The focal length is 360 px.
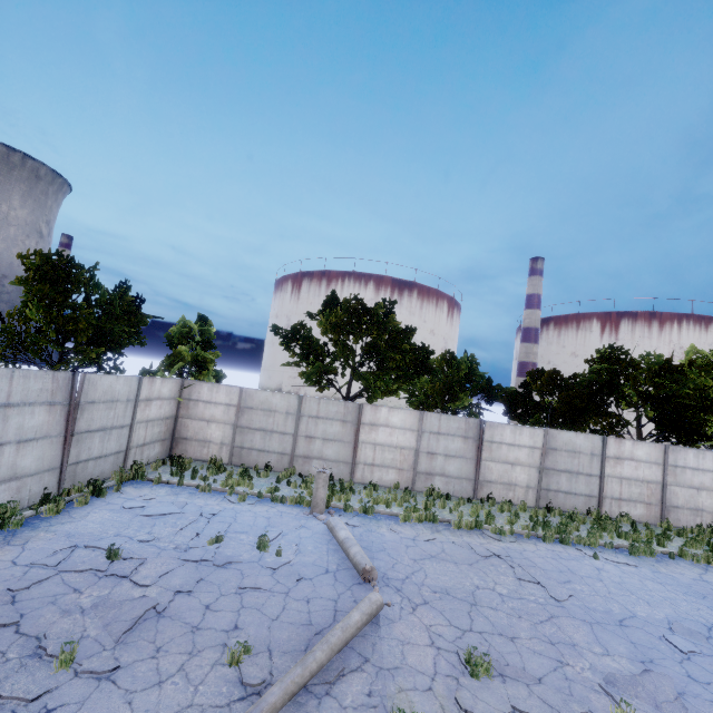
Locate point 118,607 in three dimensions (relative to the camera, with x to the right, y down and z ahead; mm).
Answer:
(-4139, 4371, 6203)

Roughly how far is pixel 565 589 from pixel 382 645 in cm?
571

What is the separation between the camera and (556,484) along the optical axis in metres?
16.7

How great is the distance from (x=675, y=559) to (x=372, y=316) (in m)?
14.8

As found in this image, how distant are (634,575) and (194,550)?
41.1 feet

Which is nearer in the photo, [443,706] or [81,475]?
[443,706]

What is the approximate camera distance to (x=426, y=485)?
54.9 feet

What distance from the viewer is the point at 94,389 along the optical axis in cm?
1150

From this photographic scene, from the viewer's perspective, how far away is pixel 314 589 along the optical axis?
7691mm

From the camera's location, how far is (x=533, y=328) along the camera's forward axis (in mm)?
77250

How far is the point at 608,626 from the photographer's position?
7809 mm

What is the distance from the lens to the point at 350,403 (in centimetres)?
1692

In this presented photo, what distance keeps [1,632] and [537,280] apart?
290ft

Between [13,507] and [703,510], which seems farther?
[703,510]

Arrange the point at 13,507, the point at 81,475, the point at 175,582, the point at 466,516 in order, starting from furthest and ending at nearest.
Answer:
1. the point at 466,516
2. the point at 81,475
3. the point at 13,507
4. the point at 175,582

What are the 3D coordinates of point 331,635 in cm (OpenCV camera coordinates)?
(-42, 463, 592)

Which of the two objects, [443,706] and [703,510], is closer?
[443,706]

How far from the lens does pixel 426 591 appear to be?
8242mm

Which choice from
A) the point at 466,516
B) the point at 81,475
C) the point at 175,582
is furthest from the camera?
the point at 466,516

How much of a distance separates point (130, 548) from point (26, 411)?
188 inches

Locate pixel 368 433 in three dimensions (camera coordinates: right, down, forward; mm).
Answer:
(556, 3679, 16938)

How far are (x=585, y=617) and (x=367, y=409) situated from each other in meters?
10.7

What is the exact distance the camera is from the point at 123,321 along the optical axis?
15164 mm
